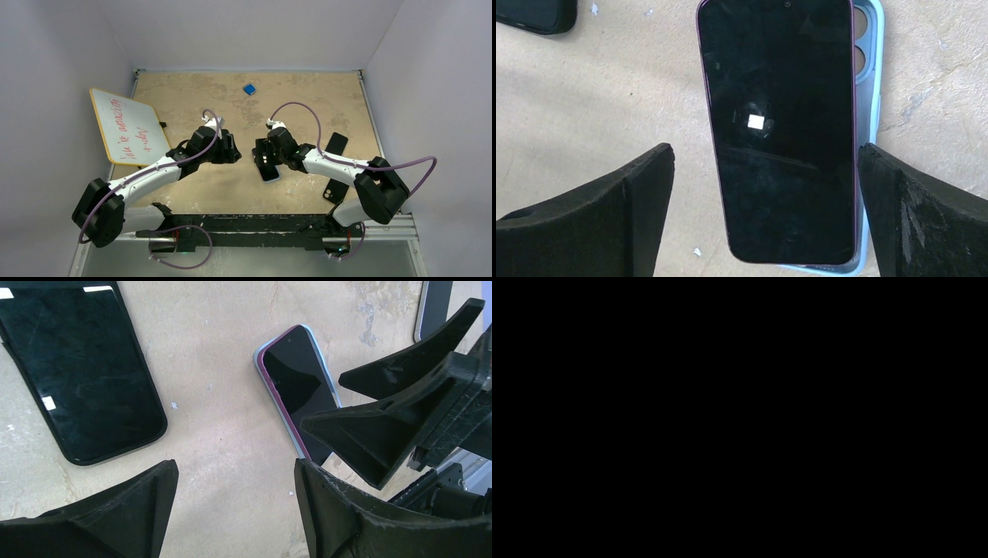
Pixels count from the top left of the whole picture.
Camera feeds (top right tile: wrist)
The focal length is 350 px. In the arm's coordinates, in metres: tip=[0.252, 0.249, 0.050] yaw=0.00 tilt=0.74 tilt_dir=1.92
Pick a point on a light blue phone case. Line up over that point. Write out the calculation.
Light blue phone case: at (871, 63)
Going straight down, the gripper lands at: (778, 138)
Offset right in the image ≈ 0.041 m
Offset up in the image ≈ 0.036 m
Image right, in the arm's axes = (cos(yaw), sin(yaw)) = (cos(0.00), sin(0.00)) = (1.000, 0.000)
Image up, in the arm's axes = (-sin(yaw), cos(yaw)) = (0.000, 1.000)
Move = offset right × image right + offset up × image up = 0.041 × (1.000, 0.000) + 0.036 × (0.000, 1.000) = (0.041, 0.036) m
Goal = tip + move = (0.252, 0.249) + (0.041, 0.036) = (0.293, 0.285) m
Distance to move = √(0.041² + 0.036²) = 0.055 m
Already lined up (within 0.02 m)? 0.055 ≥ 0.02, so no
